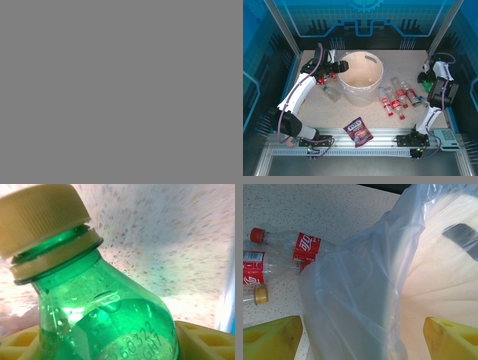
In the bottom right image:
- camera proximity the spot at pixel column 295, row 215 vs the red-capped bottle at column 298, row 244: the red-capped bottle at column 298, row 244
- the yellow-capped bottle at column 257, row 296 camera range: 25 centimeters
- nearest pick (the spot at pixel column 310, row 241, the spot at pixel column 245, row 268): the spot at pixel column 245, row 268
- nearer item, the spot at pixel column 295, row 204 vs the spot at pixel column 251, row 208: the spot at pixel column 251, row 208
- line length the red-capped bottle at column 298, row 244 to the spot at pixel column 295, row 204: 15 centimeters
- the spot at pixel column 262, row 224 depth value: 32 centimeters
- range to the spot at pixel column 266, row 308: 28 centimeters
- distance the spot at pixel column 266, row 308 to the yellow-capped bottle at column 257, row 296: 5 centimeters
